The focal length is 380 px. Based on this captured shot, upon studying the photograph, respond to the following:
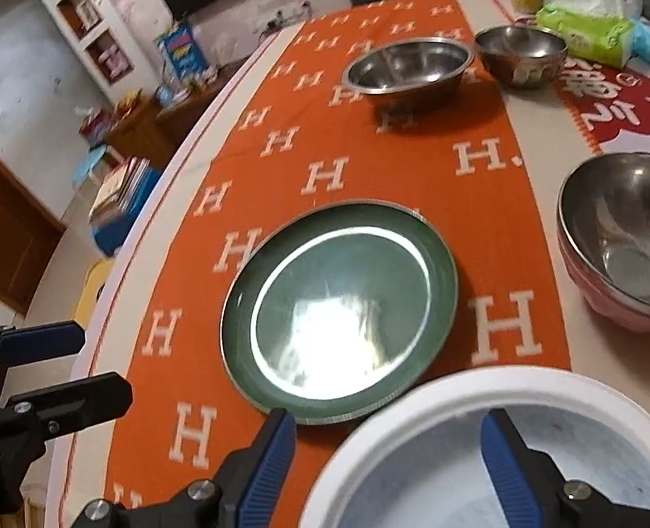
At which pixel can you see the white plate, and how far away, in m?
(387, 509), 0.169 m

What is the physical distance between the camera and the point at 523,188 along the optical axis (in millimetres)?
276

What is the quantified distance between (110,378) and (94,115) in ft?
8.661

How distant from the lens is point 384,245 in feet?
0.922

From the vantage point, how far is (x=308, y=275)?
29.4cm

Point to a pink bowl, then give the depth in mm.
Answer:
[649, 243], 176 mm

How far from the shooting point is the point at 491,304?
0.752 feet

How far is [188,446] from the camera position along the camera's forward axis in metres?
0.253

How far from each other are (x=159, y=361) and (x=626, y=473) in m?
0.364

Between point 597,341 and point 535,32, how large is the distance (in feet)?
1.260

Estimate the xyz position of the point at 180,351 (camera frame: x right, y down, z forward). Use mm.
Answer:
(-130, 73, 313)

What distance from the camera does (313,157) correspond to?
40.6 centimetres

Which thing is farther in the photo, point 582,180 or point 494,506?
point 582,180

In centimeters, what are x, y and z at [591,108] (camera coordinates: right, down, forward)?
(27.4, -18.2, 31.1)

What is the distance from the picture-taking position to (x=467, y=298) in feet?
0.781

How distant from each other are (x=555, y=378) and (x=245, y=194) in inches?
13.84

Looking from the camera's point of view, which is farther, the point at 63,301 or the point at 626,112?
the point at 63,301

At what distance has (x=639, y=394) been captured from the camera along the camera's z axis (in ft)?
0.504

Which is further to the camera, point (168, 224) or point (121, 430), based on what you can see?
point (168, 224)
